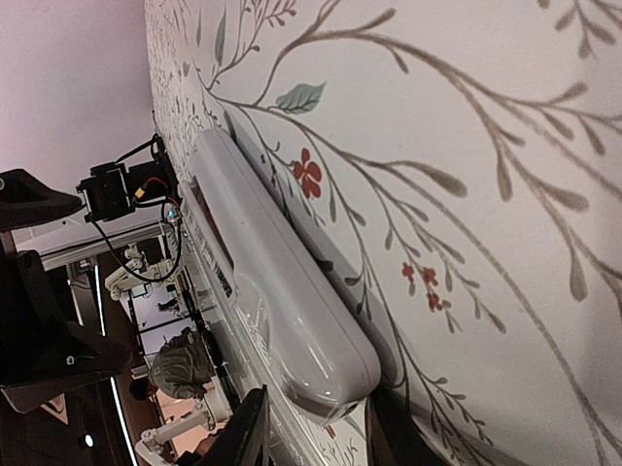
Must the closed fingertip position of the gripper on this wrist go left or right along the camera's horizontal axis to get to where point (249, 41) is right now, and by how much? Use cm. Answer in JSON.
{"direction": "left", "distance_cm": 2.4}

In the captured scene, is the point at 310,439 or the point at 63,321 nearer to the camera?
the point at 63,321

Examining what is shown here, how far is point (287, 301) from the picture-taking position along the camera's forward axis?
0.088 metres

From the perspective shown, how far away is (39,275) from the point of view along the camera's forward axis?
14.9 cm

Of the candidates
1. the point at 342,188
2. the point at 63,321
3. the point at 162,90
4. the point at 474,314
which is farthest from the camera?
the point at 162,90

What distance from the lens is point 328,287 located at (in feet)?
0.298

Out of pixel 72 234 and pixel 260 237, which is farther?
pixel 72 234

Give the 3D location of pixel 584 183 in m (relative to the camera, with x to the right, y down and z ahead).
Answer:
(0.033, -0.006, 0.031)

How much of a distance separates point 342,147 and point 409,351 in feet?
0.169

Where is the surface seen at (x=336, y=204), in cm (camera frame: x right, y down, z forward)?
(0.6, -0.7, 8.5)

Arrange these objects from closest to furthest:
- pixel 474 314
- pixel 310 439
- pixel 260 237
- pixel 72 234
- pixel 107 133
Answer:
1. pixel 474 314
2. pixel 260 237
3. pixel 310 439
4. pixel 107 133
5. pixel 72 234

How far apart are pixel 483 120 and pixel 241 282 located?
3.39 inches

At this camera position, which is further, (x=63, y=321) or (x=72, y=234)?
(x=72, y=234)

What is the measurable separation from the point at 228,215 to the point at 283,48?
0.192 ft

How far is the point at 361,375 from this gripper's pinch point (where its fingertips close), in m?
0.026

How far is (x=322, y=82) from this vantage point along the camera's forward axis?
0.242 feet

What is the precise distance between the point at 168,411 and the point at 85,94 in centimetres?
348.7

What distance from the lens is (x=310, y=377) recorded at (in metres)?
0.080

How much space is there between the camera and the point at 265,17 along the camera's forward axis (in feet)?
0.290

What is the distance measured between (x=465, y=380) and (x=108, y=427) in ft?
16.430

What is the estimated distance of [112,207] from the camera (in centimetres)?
44.0

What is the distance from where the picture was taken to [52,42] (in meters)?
0.416

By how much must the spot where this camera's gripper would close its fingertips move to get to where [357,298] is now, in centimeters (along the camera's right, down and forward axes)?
(1.1, -3.4, -0.3)

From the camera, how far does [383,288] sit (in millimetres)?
77

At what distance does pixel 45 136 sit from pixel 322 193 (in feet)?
2.398

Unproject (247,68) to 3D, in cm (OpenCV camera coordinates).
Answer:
(-2.4, -6.1, 11.2)

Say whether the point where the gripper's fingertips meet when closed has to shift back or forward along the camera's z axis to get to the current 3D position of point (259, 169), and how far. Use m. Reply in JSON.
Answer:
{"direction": "forward", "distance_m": 0.035}
